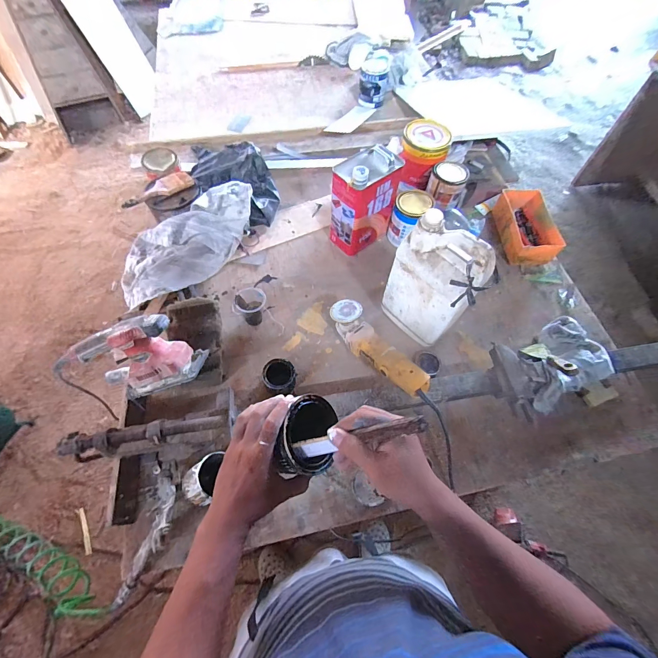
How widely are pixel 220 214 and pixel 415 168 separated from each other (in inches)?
23.70

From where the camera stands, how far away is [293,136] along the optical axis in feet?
3.781

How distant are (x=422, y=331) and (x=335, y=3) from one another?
73.49 inches

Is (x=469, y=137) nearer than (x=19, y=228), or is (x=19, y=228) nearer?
(x=469, y=137)

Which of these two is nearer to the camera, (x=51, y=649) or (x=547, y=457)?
(x=547, y=457)

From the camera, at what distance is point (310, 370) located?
0.793 m

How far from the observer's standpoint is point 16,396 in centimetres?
148.4

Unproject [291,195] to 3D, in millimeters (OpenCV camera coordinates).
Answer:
(-125, -443, 1073)

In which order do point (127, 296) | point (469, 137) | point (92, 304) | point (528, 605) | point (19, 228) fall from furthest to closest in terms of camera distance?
point (19, 228)
point (92, 304)
point (469, 137)
point (127, 296)
point (528, 605)

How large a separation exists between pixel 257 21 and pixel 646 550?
288.4 centimetres

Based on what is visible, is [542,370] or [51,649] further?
[51,649]

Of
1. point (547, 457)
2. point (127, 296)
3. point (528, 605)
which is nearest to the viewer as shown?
point (528, 605)

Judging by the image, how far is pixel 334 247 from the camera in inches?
38.54

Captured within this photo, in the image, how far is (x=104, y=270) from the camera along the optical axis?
1781 millimetres

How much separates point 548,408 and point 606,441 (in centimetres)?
14.7

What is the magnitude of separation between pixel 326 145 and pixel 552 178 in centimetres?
179.1

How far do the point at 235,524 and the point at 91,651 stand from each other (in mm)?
1280

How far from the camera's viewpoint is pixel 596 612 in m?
0.352

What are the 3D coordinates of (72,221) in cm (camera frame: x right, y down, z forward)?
(-151.9, -64.0, 192.8)

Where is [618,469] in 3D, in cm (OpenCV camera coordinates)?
(115.4, 56.2, 129.5)

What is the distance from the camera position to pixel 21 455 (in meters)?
1.361

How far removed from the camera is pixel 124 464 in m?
0.656

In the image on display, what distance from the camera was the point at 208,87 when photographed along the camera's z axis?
1333 millimetres
